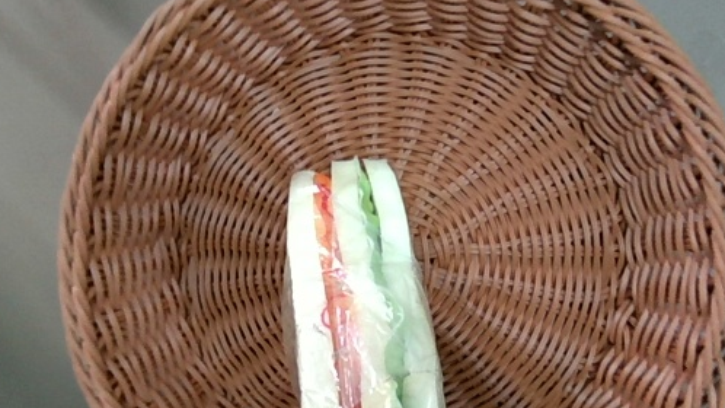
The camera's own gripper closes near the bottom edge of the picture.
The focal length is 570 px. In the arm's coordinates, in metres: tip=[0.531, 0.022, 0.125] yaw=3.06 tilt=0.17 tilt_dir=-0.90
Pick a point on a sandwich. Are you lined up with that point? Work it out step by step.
Sandwich: pixel (363, 357)
Where the gripper would land: (352, 370)
Gap right in the image ≈ 0.003 m
Gap up in the image ≈ 0.003 m
Image right, in the arm's axes = (cos(yaw), sin(yaw)) = (cos(3.06), sin(3.06)) = (-0.997, 0.082)
Image up, in the arm's axes = (-sin(yaw), cos(yaw)) = (-0.082, -0.997)
Move = gap right × image right + gap up × image up = 0.003 × (-0.997, 0.082) + 0.003 × (-0.082, -0.997) = (-0.003, -0.003) m
Target = tip + move = (0.531, 0.022) + (-0.003, -0.003) = (0.528, 0.019) m
Distance to move = √((-0.003)² + (-0.003)²) = 0.004 m
Lined up (within 0.02 m)? 0.004 < 0.02, so yes
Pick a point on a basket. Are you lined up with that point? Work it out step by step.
Basket: pixel (607, 152)
Where the gripper would land: (352, 370)
Gap right in the image ≈ 0.107 m
Gap up in the image ≈ 0.078 m
Image right, in the arm's axes = (cos(yaw), sin(yaw)) = (cos(3.06), sin(3.06)) = (-0.997, 0.082)
Image up, in the arm's axes = (-sin(yaw), cos(yaw)) = (-0.082, -0.997)
Move = gap right × image right + gap up × image up = 0.107 × (-0.997, 0.082) + 0.078 × (-0.082, -0.997) = (-0.113, -0.069) m
Target = tip + move = (0.531, 0.022) + (-0.113, -0.069) = (0.418, -0.047) m
Distance to move = √((-0.113)² + (-0.069)²) = 0.132 m
Lined up (within 0.02 m)? 0.132 ≥ 0.02, so no
